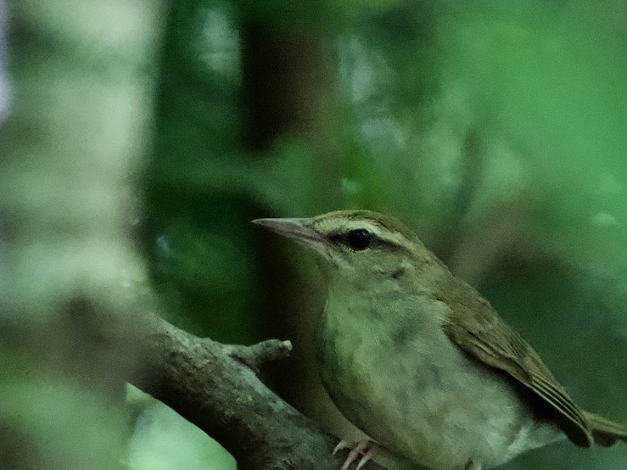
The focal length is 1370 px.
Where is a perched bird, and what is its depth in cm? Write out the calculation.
Position in the image: (428, 360)
Edge pixels: (290, 220), (519, 451)
Size in pixels = sqrt((519 - 290)^2 + (451 - 220)^2) = 325 px
Real size ≈ 9.5 cm
Depth = focal length * real size / size in pixels = 1370 * 9.5 / 325 = 40.0 cm
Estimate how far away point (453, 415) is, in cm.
39.5
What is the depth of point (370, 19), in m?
0.34
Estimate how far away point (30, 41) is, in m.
0.28
